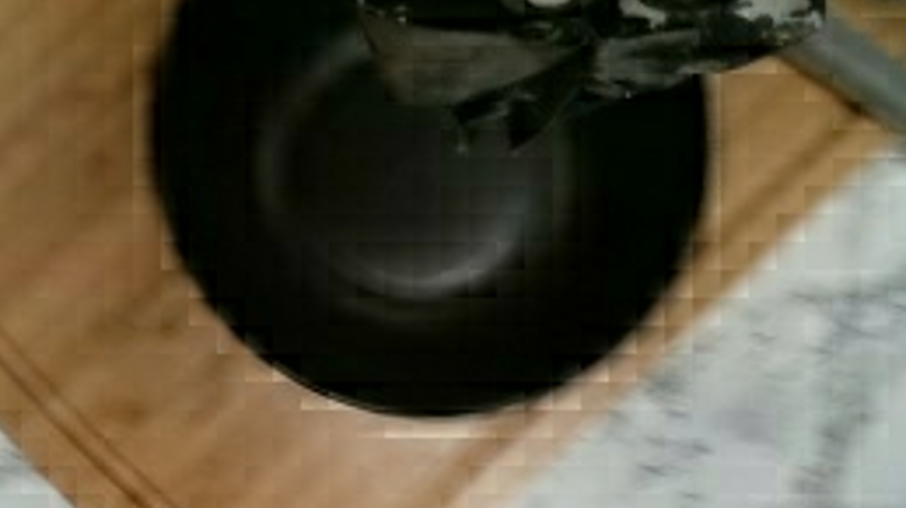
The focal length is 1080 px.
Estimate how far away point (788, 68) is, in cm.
38.9
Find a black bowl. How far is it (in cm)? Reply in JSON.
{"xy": [432, 275], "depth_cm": 37.9}
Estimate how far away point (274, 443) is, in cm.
38.1
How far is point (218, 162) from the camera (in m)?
0.357
